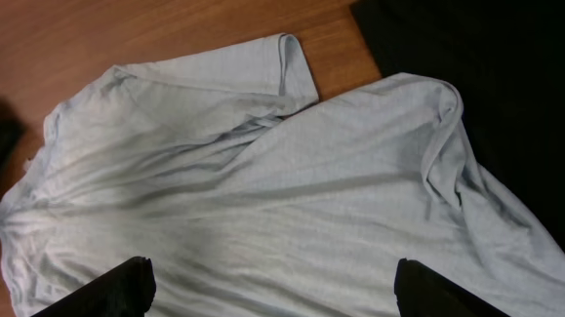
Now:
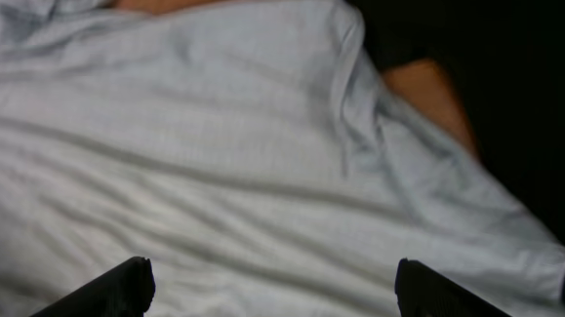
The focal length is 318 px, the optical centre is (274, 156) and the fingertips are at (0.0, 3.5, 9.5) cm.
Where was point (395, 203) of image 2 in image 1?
[466, 253]
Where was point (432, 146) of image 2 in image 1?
[509, 216]
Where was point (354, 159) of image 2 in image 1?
[436, 208]
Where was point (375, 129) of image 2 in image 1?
[455, 193]
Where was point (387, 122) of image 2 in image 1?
[468, 191]
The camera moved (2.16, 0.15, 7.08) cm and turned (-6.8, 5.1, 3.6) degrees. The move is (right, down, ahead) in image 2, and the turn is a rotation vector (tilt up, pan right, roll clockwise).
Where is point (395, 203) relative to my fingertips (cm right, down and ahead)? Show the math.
In image 1: (466, 253)
Lens distortion: too large to triangulate
Estimated depth ≈ 25.5 cm
Right of the camera = (x - centre x) * depth / focal length = (395 - 274) * 25.5 / 318 = 9.7 cm
Down from the camera = (y - centre y) * depth / focal length = (203 - 156) * 25.5 / 318 = 3.8 cm
Offset = (right, down, depth) - fingertips = (9.7, 3.8, 25.5) - (0.0, 3.5, 9.5) = (9.7, 0.3, 16.0) cm
If I closed now, would that point be between the fingertips? no
